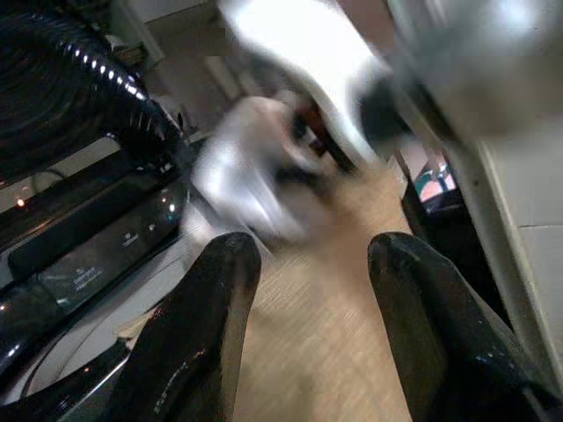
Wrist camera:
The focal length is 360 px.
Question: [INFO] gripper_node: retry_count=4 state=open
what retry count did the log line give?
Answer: 4 retries

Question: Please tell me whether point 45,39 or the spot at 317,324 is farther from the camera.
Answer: I'd go with point 45,39.

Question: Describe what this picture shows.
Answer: A tilted, motion-blurred view past two black gripper fingers, with a tan surface between them, blurry white shapes above, and a glossy black appliance-like object on the left.

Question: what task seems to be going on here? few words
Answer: unclear, gripper moving with nothing held

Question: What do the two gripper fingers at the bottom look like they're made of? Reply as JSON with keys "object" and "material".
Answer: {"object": "gripper fingers", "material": "shiny black plastic or rubber"}

